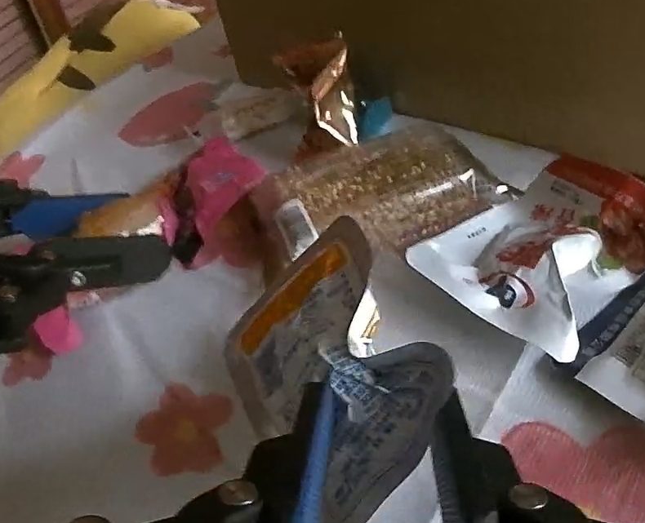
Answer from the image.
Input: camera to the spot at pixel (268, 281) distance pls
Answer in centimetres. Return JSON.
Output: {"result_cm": 19.0}
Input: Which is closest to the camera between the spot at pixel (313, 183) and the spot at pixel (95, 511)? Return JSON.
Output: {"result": "spot at pixel (95, 511)"}
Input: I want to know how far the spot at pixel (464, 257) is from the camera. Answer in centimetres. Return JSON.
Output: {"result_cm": 16.7}
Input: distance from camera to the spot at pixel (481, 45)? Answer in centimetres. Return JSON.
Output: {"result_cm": 19.3}
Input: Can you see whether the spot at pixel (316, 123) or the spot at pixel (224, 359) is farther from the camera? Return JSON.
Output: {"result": "spot at pixel (316, 123)"}
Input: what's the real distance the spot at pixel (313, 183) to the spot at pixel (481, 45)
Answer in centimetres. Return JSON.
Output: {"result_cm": 9.4}
